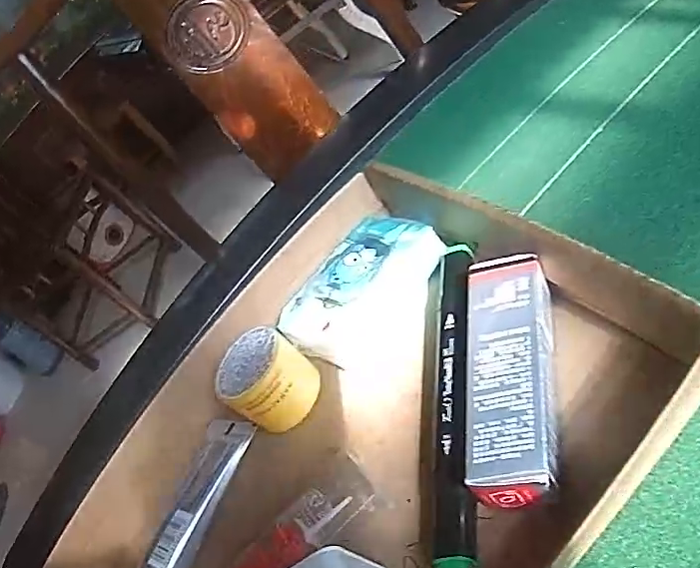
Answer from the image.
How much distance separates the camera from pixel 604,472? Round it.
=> 19 cm.
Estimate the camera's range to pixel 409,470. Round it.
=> 23 cm.
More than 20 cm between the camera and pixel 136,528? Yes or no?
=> Yes.
